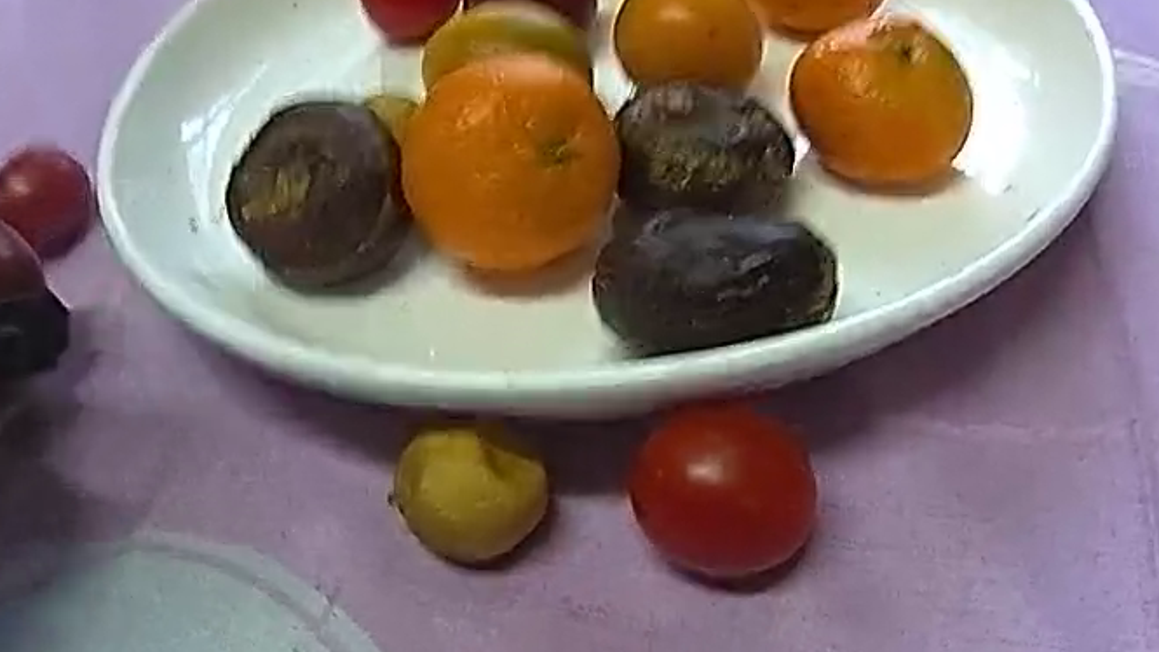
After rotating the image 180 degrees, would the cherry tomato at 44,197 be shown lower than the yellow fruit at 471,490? yes
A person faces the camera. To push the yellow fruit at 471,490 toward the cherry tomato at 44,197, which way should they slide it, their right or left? right
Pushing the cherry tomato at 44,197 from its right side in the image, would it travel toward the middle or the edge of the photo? the edge
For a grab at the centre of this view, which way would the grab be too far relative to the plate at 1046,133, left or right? left
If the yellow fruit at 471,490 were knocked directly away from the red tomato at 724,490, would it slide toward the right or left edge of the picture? left
